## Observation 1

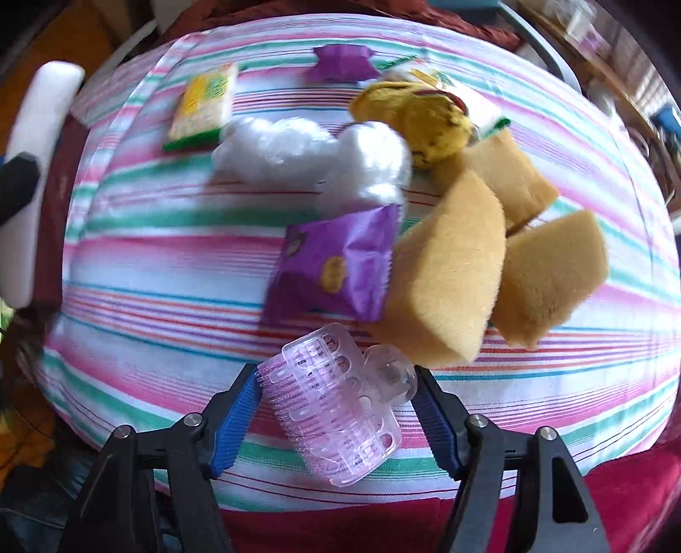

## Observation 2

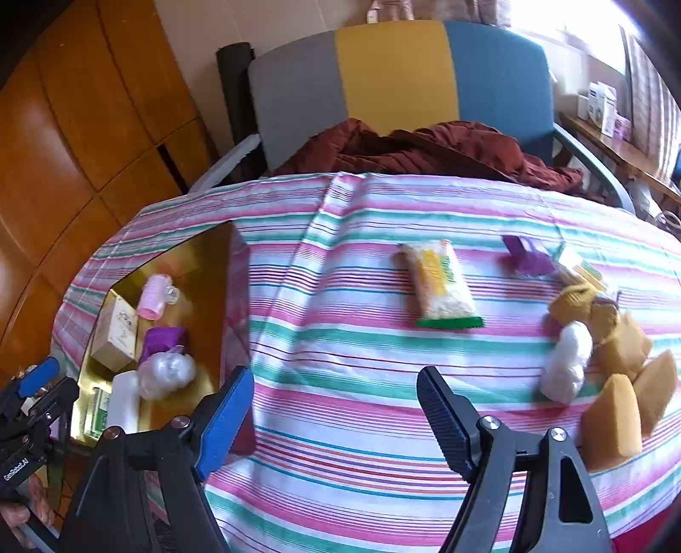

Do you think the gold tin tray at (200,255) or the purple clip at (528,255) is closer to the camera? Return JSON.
{"value": "purple clip"}
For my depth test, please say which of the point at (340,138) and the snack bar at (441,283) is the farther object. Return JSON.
{"value": "point at (340,138)"}
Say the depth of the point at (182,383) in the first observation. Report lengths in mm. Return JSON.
{"value_mm": 132}
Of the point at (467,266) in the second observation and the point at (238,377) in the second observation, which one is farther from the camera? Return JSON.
{"value": "point at (467,266) in the second observation"}
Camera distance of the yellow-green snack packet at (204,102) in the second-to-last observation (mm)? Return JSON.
{"value_mm": 143}
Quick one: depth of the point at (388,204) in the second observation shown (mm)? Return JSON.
{"value_mm": 346}
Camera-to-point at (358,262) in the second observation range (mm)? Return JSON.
{"value_mm": 288}
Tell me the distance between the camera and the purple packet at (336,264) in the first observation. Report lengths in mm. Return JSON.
{"value_mm": 102}
